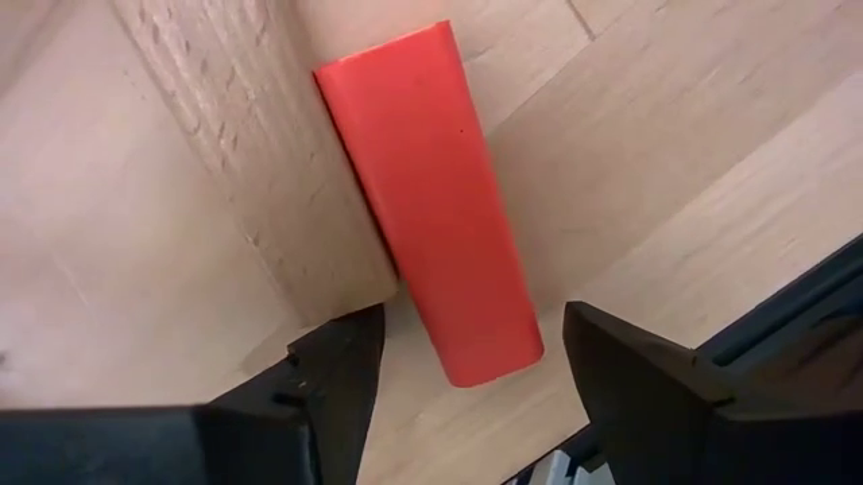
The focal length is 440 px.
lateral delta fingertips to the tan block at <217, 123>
left: 47 mm
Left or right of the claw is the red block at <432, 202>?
left
